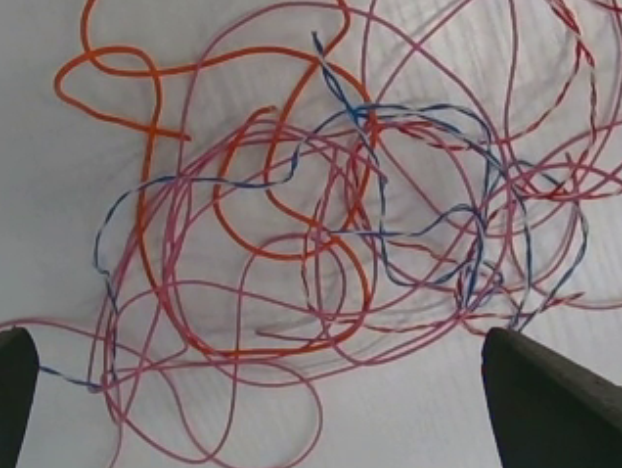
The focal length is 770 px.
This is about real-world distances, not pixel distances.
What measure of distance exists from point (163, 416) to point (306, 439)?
5.4cm

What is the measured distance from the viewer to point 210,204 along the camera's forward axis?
0.261 meters

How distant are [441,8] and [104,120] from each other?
11.4 centimetres

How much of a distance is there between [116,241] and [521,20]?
0.152 m

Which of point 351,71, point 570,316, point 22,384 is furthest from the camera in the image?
point 570,316

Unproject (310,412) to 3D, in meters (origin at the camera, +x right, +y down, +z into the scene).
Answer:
(-0.002, 0.066, 0.283)

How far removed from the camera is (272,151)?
258mm

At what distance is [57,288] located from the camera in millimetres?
265

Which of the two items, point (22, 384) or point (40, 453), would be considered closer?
point (22, 384)

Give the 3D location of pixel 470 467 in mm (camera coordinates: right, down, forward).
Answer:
(59, 88, 292)

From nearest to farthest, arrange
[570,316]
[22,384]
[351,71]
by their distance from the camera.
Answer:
1. [22,384]
2. [351,71]
3. [570,316]

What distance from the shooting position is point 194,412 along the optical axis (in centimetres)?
28.0

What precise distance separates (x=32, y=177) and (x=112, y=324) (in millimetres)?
58

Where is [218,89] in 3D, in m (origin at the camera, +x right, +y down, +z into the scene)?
(-0.032, -0.047, 0.252)

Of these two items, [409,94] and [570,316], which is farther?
[570,316]

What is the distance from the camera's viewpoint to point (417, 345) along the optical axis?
27.8 cm

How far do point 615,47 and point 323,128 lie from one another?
97 millimetres

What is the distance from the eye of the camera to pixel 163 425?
0.281m

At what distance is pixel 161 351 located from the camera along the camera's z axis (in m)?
0.274

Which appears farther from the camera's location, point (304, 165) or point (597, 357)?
point (597, 357)

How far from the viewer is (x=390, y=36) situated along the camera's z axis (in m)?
0.251

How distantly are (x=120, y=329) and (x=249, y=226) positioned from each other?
0.196ft

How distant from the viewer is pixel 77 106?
0.808ft
